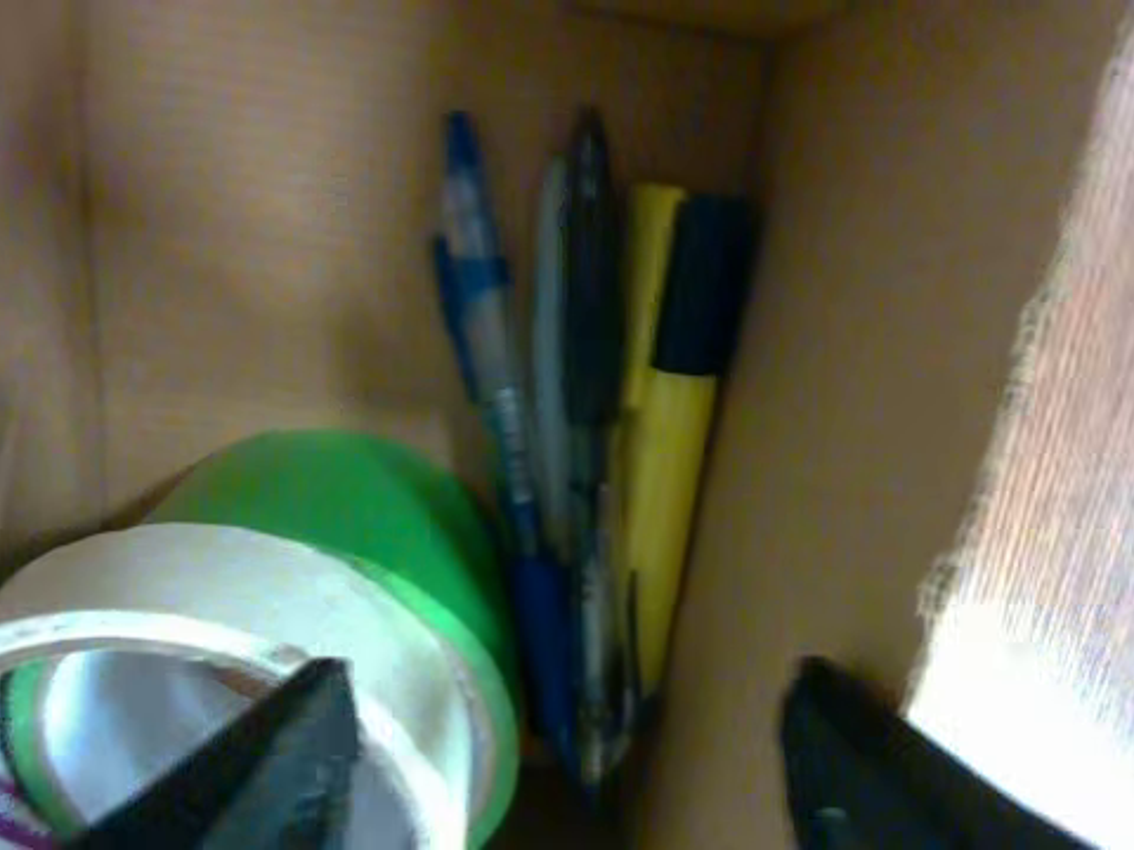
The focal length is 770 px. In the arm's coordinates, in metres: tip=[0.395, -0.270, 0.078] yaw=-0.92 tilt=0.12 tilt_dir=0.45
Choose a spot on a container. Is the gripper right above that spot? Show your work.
Container: pixel (251, 260)
Spot straight below the gripper: (572, 487)
Offset right in the image ≈ -0.066 m
Offset up in the image ≈ 0.043 m
Image right, in the arm's axes = (cos(yaw), sin(yaw)) = (cos(-0.92), sin(-0.92)) = (0.606, -0.796)
Image up, in the arm's axes = (-sin(yaw), cos(yaw)) = (0.796, 0.606)
Move = offset right × image right + offset up × image up = -0.066 × (0.606, -0.796) + 0.043 × (0.796, 0.606) = (-0.006, 0.079) m
New position = tip + move = (0.395, -0.270) + (-0.006, 0.079) = (0.389, -0.191) m
Distance to move = √((-0.006)² + 0.079²) = 0.079 m
Lined up (within 0.02 m)? 0.079 ≥ 0.02, so no
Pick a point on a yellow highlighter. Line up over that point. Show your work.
Yellow highlighter: pixel (672, 426)
Spot straight below the gripper: (572, 487)
Offset right in the image ≈ 0.019 m
Offset up in the image ≈ 0.015 m
Image right, in the arm's axes = (cos(yaw), sin(yaw)) = (cos(-0.92), sin(-0.92)) = (0.606, -0.796)
Image up, in the arm's axes = (-sin(yaw), cos(yaw)) = (0.796, 0.606)
Move = offset right × image right + offset up × image up = 0.019 × (0.606, -0.796) + 0.015 × (0.796, 0.606) = (0.023, -0.006) m
New position = tip + move = (0.395, -0.270) + (0.023, -0.006) = (0.418, -0.276) m
Distance to move = √(0.023² + (-0.006)²) = 0.024 m
Lined up before the move (within 0.02 m)? 0.024 ≥ 0.02, so no
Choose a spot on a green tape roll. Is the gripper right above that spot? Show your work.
Green tape roll: pixel (357, 508)
Spot straight below the gripper: (572, 487)
Offset right in the image ≈ -0.039 m
Offset up in the image ≈ 0.003 m
Image right, in the arm's axes = (cos(yaw), sin(yaw)) = (cos(-0.92), sin(-0.92)) = (0.606, -0.796)
Image up, in the arm's axes = (-sin(yaw), cos(yaw)) = (0.796, 0.606)
Move = offset right × image right + offset up × image up = -0.039 × (0.606, -0.796) + 0.003 × (0.796, 0.606) = (-0.021, 0.033) m
New position = tip + move = (0.395, -0.270) + (-0.021, 0.033) = (0.374, -0.237) m
Distance to move = √((-0.021)² + 0.033²) = 0.039 m
Lined up (within 0.02 m)? 0.039 ≥ 0.02, so no
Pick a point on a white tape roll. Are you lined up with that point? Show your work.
White tape roll: pixel (133, 638)
Spot straight below the gripper: (572, 487)
Offset right in the image ≈ -0.057 m
Offset up in the image ≈ 0.004 m
Image right, in the arm's axes = (cos(yaw), sin(yaw)) = (cos(-0.92), sin(-0.92)) = (0.606, -0.796)
Image up, in the arm's axes = (-sin(yaw), cos(yaw)) = (0.796, 0.606)
Move = offset right × image right + offset up × image up = -0.057 × (0.606, -0.796) + 0.004 × (0.796, 0.606) = (-0.031, 0.048) m
New position = tip + move = (0.395, -0.270) + (-0.031, 0.048) = (0.364, -0.222) m
Distance to move = √((-0.031)² + 0.048²) = 0.057 m
Lined up (within 0.02 m)? 0.057 ≥ 0.02, so no
